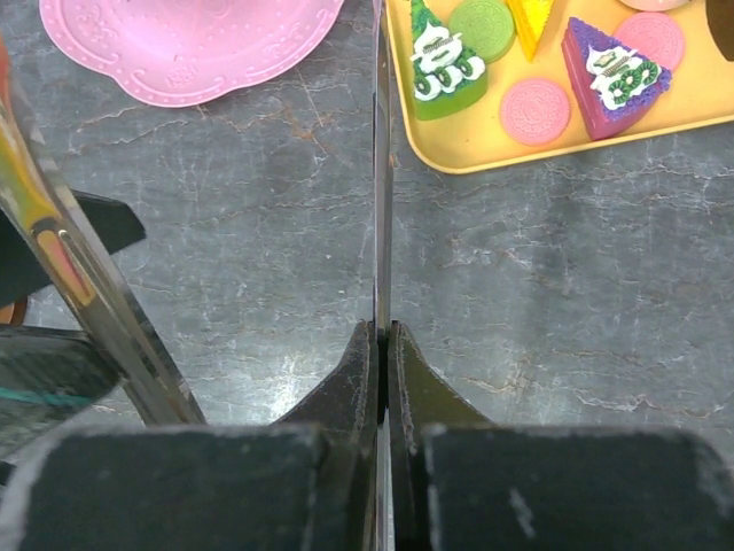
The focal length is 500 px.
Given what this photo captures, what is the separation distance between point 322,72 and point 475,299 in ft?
0.629

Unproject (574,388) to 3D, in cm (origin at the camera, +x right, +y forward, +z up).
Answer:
(13.5, 31.3, -7.3)

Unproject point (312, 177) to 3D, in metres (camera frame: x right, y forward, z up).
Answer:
(-0.038, 0.351, 0.069)

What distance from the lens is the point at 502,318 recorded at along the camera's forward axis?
1.060ft

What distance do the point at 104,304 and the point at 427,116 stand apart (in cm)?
26.7

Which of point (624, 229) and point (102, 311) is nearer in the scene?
point (102, 311)

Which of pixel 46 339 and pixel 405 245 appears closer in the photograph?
pixel 46 339

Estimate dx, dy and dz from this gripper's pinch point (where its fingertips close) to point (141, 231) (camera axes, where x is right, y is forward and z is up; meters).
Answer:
(-0.082, 0.022, 0.033)

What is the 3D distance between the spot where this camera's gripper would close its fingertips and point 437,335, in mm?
187

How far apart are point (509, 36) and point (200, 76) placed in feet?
0.712

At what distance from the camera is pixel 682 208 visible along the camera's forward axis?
1.003 feet

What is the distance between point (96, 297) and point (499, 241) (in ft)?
0.876

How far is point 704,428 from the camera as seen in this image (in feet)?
0.977

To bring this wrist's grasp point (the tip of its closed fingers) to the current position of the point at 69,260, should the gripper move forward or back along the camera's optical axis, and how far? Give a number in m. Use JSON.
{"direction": "back", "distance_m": 0.049}

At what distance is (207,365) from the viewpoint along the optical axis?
0.359 meters

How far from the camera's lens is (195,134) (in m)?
0.368

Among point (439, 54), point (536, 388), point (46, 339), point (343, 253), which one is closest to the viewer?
point (46, 339)

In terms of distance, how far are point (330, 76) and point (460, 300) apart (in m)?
0.182

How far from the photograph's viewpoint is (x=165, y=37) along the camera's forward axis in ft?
1.215

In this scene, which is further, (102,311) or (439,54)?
(439,54)

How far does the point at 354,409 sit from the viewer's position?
0.085 metres

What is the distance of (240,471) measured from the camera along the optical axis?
0.033 m

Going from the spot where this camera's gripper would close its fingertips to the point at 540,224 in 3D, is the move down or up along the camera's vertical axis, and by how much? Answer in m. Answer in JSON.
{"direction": "up", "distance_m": 0.052}

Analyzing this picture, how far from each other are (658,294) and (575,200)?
0.263ft

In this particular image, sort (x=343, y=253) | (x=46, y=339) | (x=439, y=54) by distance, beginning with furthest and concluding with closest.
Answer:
(x=343, y=253) > (x=439, y=54) > (x=46, y=339)

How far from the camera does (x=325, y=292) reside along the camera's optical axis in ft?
1.134

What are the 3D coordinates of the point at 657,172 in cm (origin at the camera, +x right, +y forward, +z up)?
(18.8, 30.9, 6.7)
